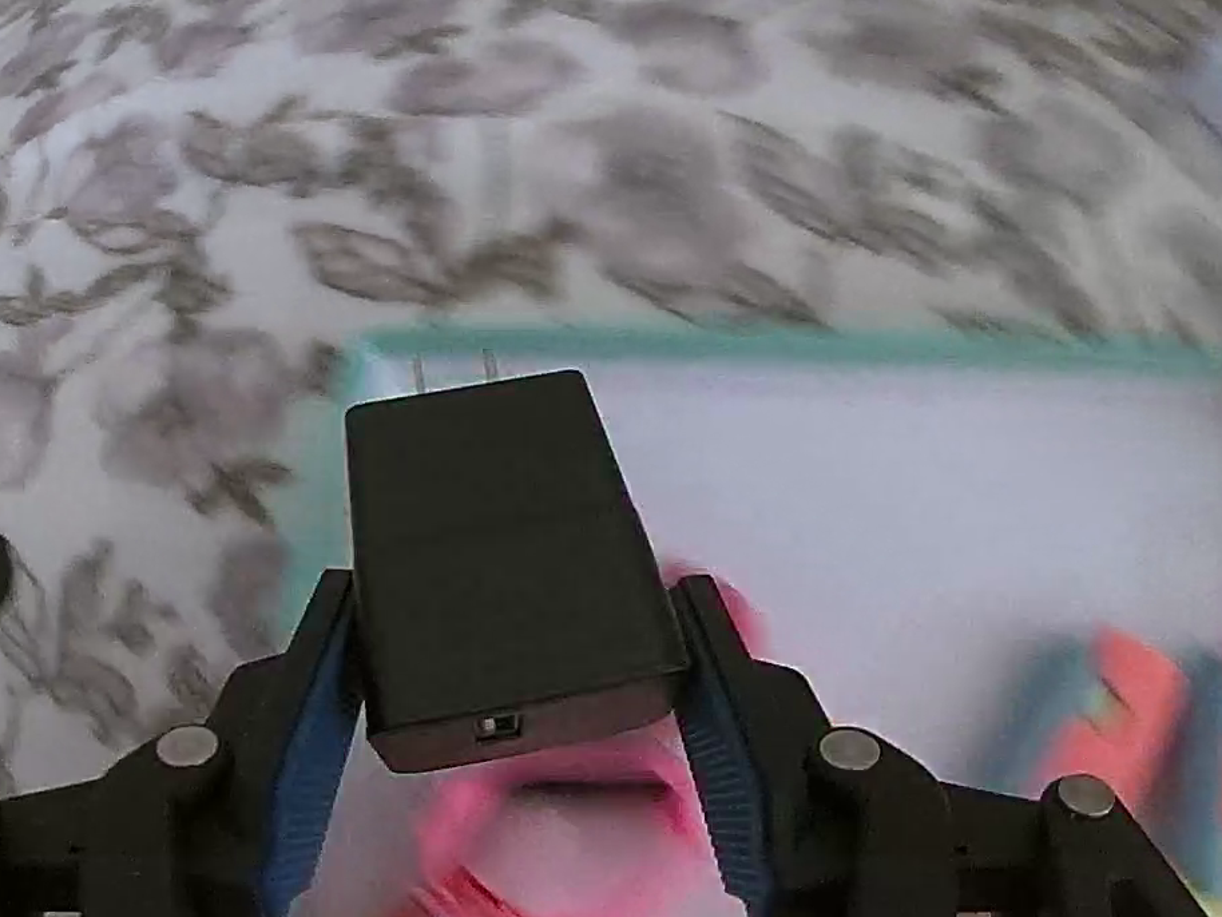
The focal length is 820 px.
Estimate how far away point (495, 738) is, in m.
0.101
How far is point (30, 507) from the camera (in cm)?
25.1
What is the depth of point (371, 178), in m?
0.286
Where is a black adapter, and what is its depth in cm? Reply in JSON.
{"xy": [519, 624], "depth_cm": 10.2}
